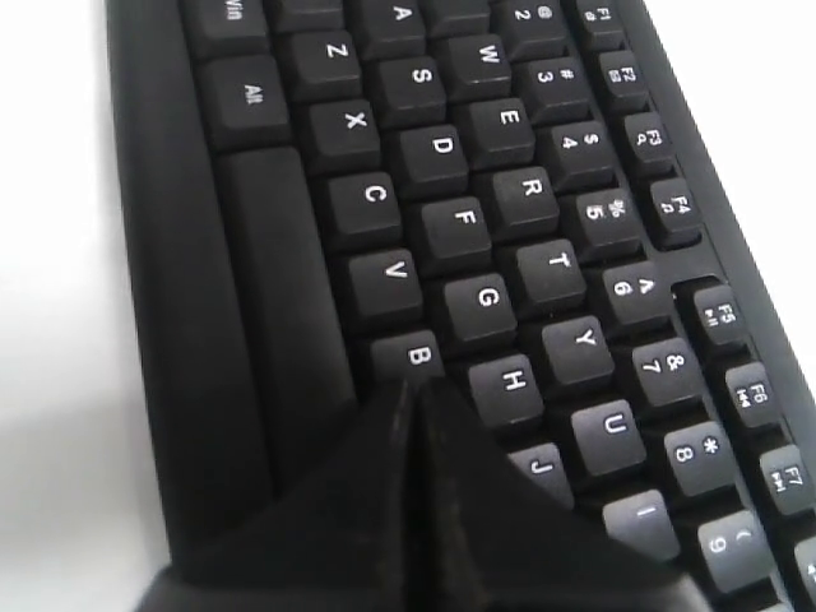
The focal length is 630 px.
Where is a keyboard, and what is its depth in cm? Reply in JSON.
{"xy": [378, 191], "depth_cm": 14.2}
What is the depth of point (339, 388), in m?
0.127
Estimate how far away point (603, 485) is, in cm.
13.3
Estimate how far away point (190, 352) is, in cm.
12.7
